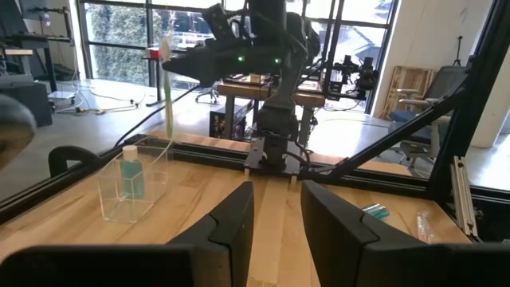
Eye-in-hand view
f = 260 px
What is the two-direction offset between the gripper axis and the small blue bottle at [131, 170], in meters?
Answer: 0.219 meters to the left, 0.129 meters down
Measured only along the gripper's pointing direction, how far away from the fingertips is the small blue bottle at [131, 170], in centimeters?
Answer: ~29.1 centimeters
